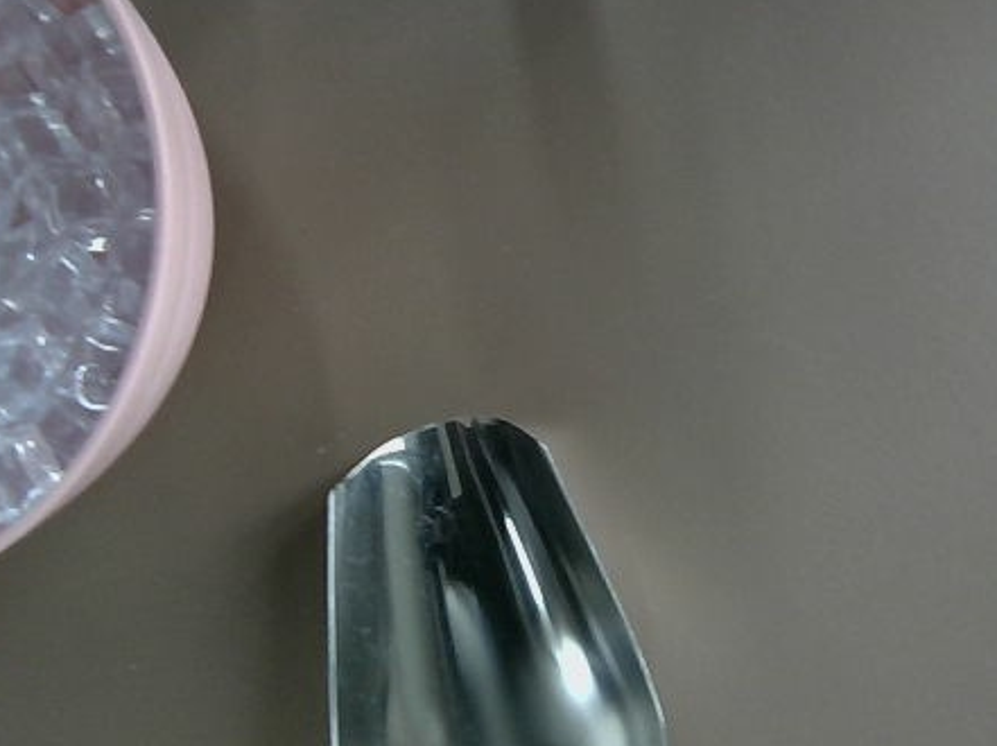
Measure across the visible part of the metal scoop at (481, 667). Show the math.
Actual size ≈ 9.4 cm
Endpoints: (331, 673), (643, 661)
Size in the image = √((643 − 331)² + (673 − 661)²) = 312 px
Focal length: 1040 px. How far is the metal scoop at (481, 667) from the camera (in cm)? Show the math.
Depth = focal length × actual size / size in the image = 1040 × 9.4 / 312 = 31.3 cm
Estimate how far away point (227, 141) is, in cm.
34.5
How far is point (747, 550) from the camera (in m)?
0.325
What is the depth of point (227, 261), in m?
0.347
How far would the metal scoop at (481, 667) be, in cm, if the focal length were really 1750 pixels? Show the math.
Depth = focal length × actual size / size in the image = 1750 × 9.4 / 312 = 52.7 cm
